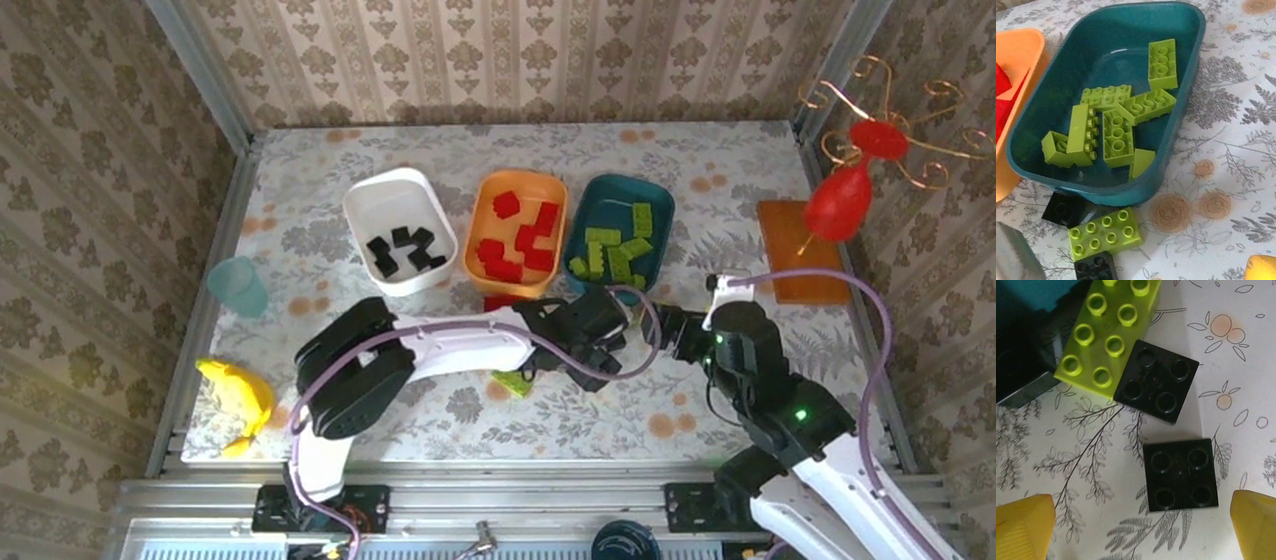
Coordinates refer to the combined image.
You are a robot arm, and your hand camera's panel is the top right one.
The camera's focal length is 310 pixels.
Width-wise, the green brick located at (1105, 232) comes in at 3.2 cm.
Based on the photo, the length of the green brick located at (1105, 232) is estimated at 6.6 cm.
